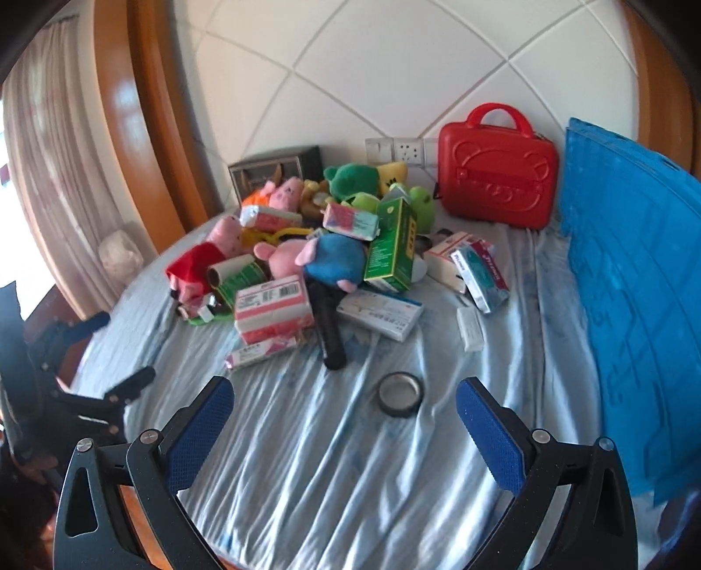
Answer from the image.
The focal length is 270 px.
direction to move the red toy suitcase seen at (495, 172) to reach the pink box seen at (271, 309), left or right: left
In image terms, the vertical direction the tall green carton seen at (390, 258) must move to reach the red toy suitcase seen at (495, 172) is up.
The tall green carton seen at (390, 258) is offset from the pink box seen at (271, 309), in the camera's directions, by 17.0 cm right, 7.4 cm up and 1.8 cm forward.
